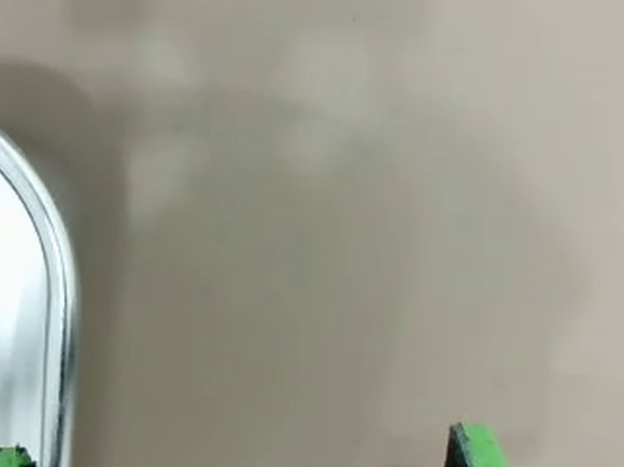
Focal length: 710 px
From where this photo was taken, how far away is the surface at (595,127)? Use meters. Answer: 0.161
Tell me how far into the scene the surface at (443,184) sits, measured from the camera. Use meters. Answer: 0.159
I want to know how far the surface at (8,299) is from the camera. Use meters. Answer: 0.151
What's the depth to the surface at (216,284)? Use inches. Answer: 6.2
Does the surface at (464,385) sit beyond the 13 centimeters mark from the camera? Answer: Yes.
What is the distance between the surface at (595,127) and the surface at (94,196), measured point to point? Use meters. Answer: 0.117
